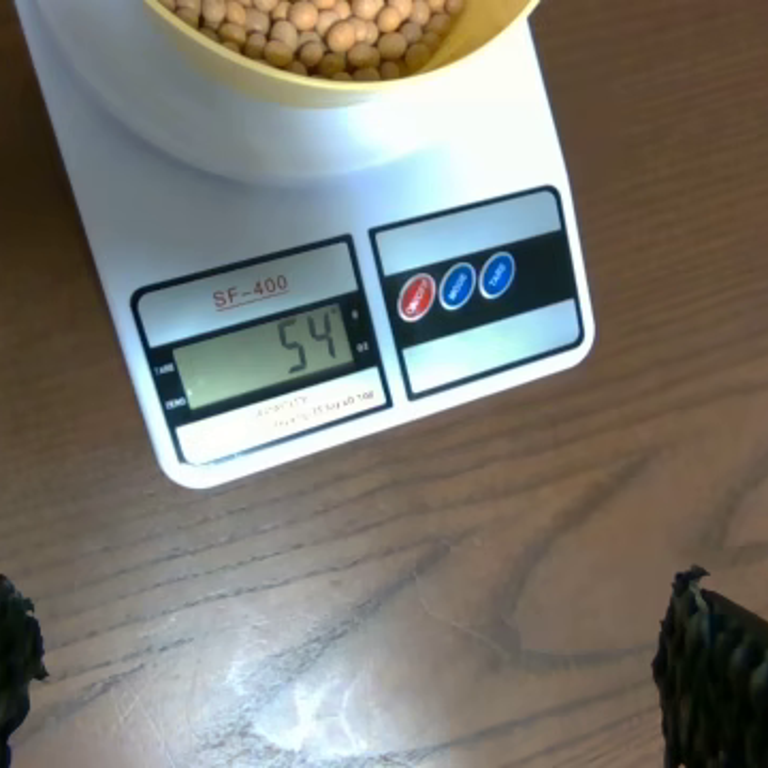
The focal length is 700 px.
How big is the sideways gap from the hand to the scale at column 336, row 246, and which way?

0.2 in to the left

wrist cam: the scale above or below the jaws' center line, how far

0.7 in up

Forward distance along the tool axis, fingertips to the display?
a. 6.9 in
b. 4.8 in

b.

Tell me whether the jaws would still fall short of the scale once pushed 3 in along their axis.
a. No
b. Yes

b.

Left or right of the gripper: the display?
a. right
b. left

b.

